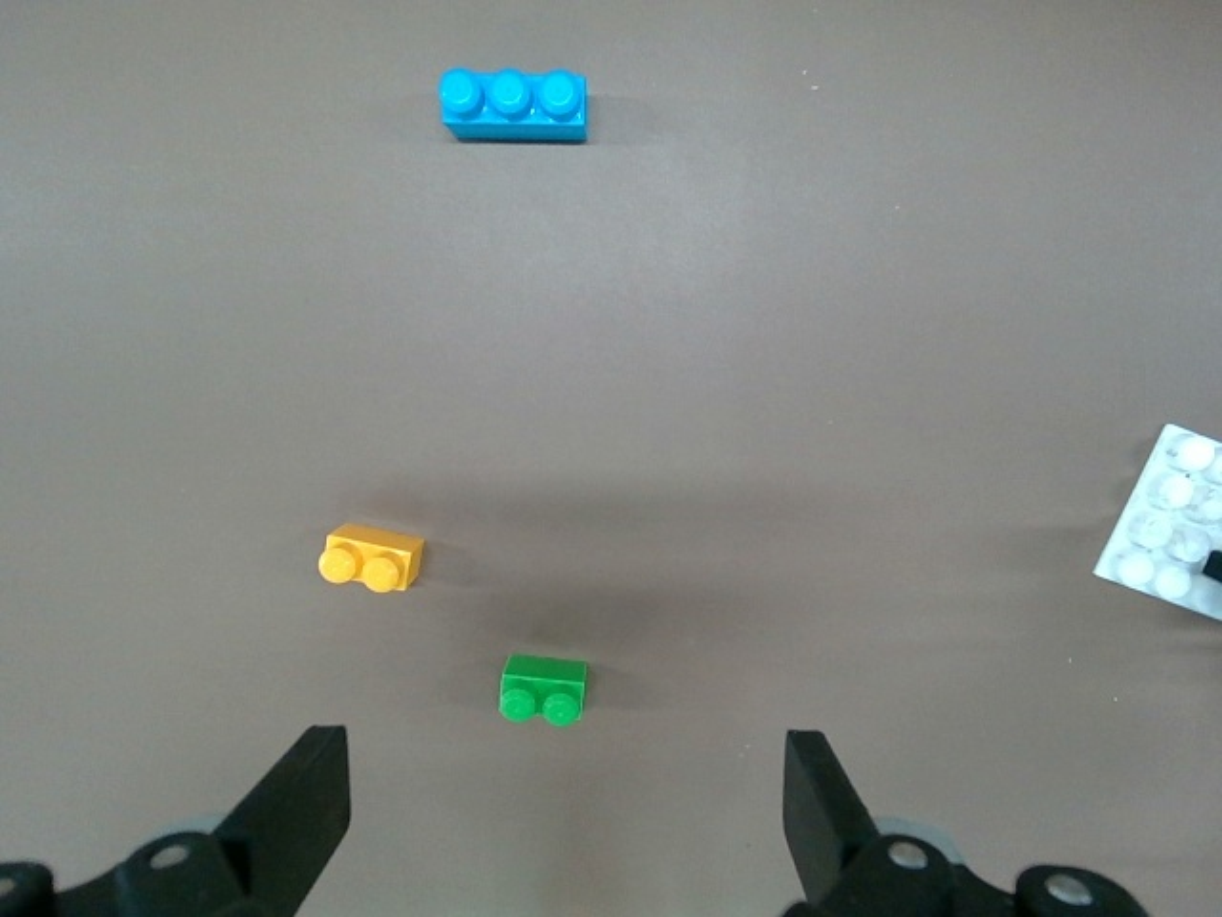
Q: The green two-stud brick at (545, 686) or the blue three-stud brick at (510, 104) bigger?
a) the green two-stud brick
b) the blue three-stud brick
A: b
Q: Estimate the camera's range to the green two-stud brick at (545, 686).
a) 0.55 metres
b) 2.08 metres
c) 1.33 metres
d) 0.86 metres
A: a
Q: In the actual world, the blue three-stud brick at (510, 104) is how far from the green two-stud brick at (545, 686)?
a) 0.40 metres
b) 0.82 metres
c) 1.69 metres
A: a
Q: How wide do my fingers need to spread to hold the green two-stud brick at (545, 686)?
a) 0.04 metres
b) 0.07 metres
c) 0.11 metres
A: a
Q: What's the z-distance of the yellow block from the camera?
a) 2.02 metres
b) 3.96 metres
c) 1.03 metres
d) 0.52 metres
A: d
